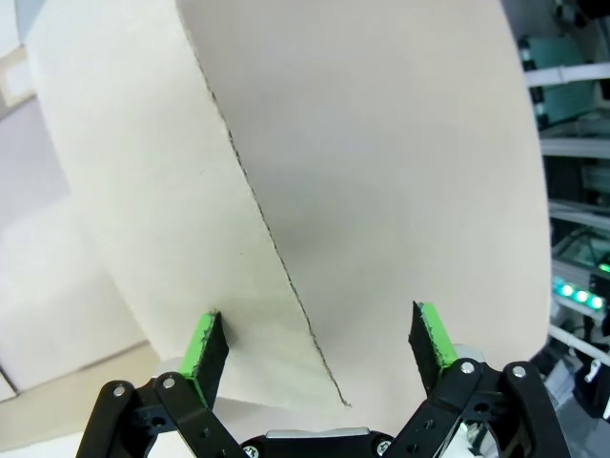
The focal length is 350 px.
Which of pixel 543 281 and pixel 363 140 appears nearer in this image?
pixel 363 140

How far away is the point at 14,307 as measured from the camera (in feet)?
0.799

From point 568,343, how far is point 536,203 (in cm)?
147.8

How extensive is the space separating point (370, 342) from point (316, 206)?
6.25 inches

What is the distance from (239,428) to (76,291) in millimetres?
223

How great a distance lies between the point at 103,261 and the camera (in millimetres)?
264

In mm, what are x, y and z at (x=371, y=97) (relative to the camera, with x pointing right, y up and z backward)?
(60, 128, -301)

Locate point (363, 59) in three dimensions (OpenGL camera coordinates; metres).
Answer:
(0.053, 0.163, -0.291)

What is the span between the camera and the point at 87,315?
0.874 ft

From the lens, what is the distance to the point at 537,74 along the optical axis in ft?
3.364

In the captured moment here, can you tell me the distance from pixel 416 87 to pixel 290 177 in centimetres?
15.6

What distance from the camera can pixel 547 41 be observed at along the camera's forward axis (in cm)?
108.8

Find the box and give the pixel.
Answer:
(143,190)

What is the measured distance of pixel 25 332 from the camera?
0.820 feet

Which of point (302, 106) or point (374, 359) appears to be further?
point (374, 359)

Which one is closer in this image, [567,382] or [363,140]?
[363,140]

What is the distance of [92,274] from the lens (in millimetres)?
262

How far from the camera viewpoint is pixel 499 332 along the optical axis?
41.8 centimetres
